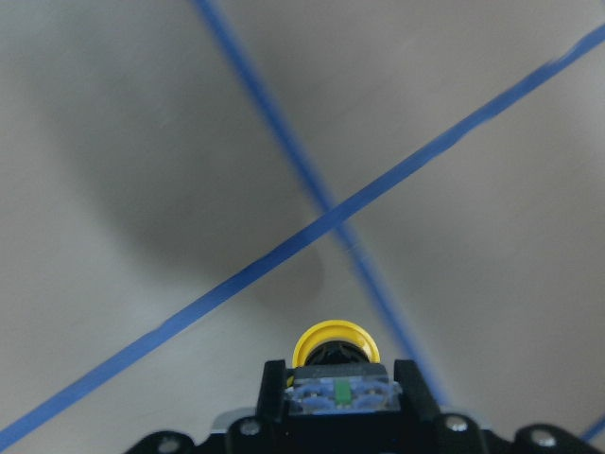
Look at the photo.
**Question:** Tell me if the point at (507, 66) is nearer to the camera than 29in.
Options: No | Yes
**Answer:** Yes

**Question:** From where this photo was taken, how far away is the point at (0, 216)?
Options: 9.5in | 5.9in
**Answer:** 9.5in

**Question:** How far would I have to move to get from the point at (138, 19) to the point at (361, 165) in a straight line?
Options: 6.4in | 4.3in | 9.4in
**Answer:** 6.4in

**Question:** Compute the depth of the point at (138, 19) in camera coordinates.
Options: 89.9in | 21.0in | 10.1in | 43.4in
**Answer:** 10.1in

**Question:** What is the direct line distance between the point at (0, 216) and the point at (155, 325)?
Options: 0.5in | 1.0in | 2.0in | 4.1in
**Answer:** 4.1in

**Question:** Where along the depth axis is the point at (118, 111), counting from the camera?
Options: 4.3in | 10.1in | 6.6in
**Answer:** 10.1in

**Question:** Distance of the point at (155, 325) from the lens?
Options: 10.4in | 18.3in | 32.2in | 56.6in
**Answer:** 10.4in

